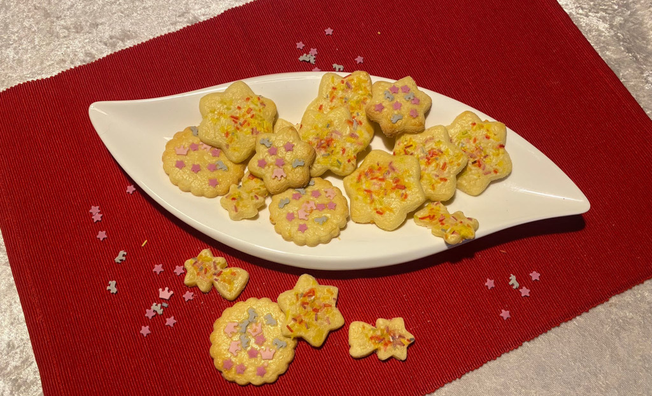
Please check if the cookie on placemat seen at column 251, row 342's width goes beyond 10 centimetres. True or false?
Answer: false
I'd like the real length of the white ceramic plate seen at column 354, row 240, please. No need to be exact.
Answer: Somewhere around 36 centimetres.
